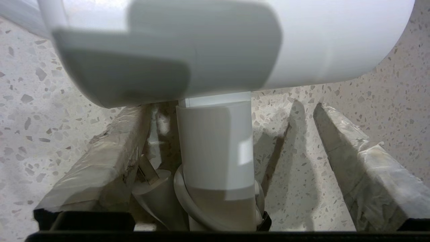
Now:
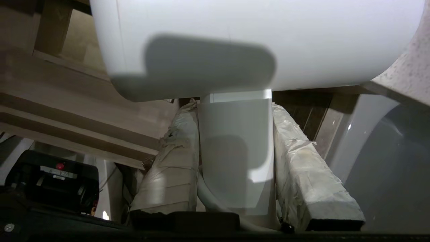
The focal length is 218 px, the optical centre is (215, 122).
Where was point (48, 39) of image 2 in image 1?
out of view
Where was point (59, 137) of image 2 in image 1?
out of view
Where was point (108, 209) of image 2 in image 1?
out of view
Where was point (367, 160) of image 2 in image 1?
out of view
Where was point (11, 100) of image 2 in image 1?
out of view
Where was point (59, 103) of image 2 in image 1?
out of view
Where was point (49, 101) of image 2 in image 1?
out of view
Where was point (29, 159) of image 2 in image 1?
out of view
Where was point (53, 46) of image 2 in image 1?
out of view
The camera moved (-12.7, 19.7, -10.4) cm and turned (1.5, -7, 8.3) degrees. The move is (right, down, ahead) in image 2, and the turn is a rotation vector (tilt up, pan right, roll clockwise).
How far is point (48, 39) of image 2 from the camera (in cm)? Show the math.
In image 1: out of view, so can't triangulate
Depth ~ 64.7 cm
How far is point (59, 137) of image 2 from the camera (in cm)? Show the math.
In image 1: out of view, so can't triangulate
Depth ~ 63.4 cm
